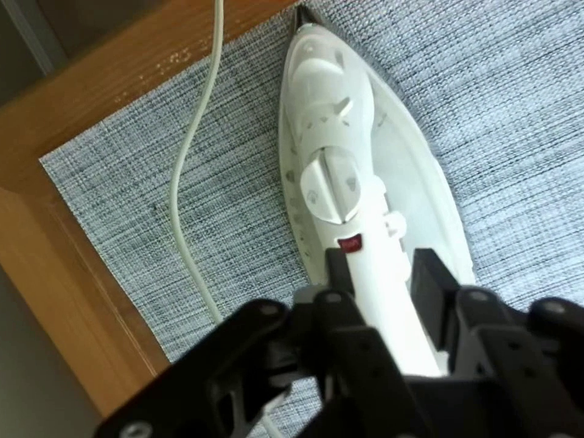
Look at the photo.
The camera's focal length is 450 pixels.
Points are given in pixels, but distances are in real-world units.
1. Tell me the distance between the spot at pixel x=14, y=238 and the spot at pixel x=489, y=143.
approx. 40.2 cm
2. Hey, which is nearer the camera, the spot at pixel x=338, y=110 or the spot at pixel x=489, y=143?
the spot at pixel x=338, y=110
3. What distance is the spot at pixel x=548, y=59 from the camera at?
approx. 28.3 cm
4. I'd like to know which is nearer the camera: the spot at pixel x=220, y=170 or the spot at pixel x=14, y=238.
the spot at pixel x=220, y=170
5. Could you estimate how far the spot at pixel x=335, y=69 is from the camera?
approx. 24.8 cm
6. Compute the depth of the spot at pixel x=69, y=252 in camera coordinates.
approx. 39.9 cm
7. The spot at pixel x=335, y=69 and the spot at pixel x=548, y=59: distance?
approx. 14.6 cm
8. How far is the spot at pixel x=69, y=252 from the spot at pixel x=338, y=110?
approx. 29.3 cm
